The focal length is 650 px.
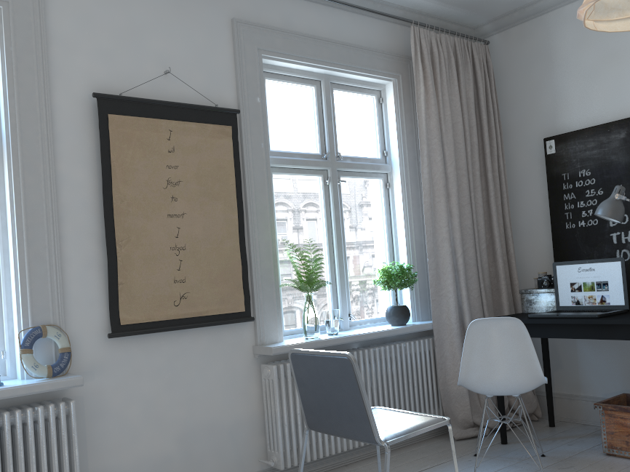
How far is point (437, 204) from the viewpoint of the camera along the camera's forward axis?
414 cm

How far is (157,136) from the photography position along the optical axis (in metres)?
3.17

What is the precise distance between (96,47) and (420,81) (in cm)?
201

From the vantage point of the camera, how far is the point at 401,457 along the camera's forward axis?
3.73 m

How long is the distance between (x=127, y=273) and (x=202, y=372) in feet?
2.10

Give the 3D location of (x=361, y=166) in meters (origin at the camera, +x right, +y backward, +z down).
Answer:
(0.30, -4.16, -0.44)

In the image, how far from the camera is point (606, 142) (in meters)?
4.05

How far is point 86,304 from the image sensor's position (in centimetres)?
291

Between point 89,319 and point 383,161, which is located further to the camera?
point 383,161

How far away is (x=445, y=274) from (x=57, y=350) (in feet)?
7.76

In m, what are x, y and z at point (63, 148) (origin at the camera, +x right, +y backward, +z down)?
(-1.14, -2.92, -0.39)

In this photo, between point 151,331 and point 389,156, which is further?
point 389,156

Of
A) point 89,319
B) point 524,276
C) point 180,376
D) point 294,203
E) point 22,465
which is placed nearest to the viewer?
point 22,465

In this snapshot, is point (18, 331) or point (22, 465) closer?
point (22, 465)

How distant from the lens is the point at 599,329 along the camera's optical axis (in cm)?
340

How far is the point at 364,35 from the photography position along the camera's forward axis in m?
4.19

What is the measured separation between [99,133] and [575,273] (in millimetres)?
2788

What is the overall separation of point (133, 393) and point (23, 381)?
20.4 inches

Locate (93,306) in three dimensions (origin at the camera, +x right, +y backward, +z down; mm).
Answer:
(-1013, -2930, 323)

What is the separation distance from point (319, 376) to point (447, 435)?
193cm

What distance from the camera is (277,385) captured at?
10.9 ft

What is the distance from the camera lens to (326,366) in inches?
100

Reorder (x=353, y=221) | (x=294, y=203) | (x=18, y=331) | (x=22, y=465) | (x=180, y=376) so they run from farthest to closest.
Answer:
(x=353, y=221) > (x=294, y=203) > (x=180, y=376) > (x=18, y=331) > (x=22, y=465)
